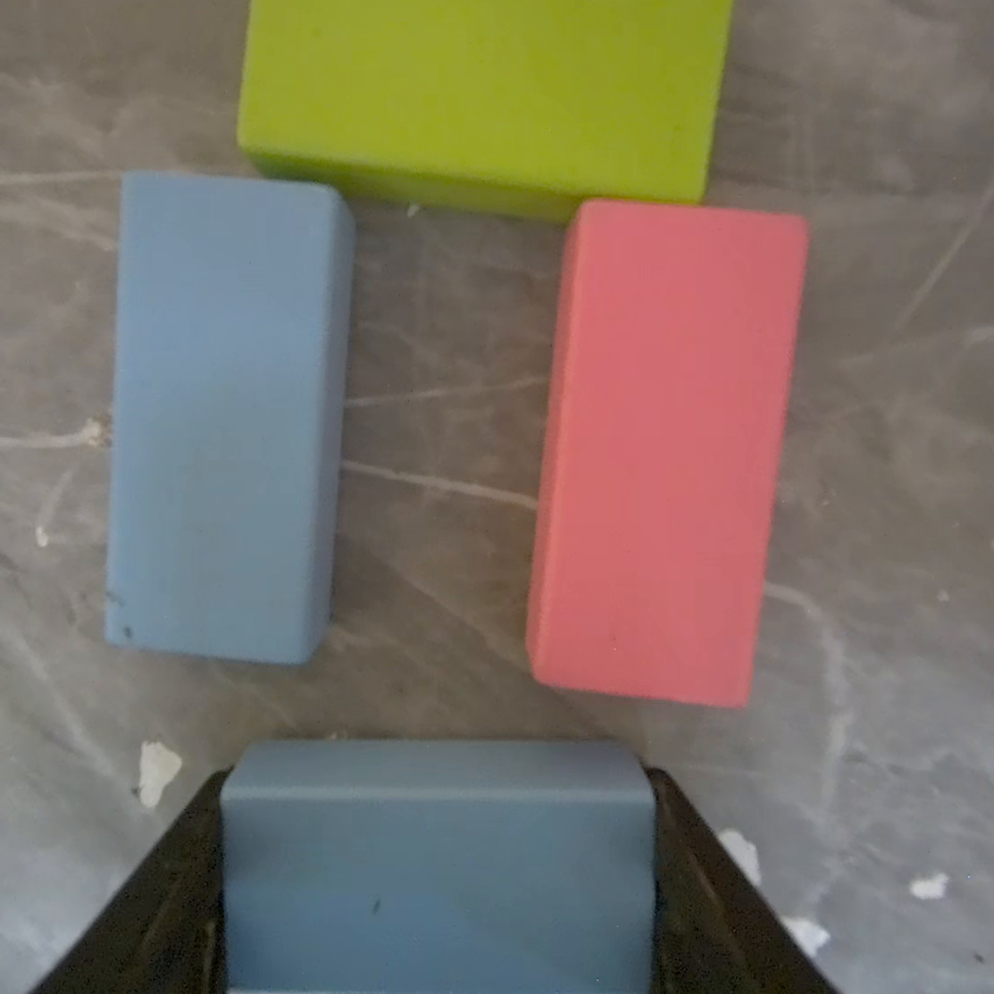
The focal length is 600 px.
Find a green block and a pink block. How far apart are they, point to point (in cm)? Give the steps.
Green block: at (477, 65), depth ≈ 7.1 cm
Pink block: at (680, 299), depth ≈ 7.3 cm
Offset across the image ≈ 3.5 cm
Depth offset = 7.3 - 7.1 = 0.2 cm
Straight-line distance = √(offset across the image² + depth offset²) = √(3.5² + 0.2²) = 3.5 cm
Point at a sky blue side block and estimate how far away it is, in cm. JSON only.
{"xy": [233, 251], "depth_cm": 7.5}
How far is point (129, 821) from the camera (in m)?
0.095
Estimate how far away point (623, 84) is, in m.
0.071
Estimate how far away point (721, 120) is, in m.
0.083
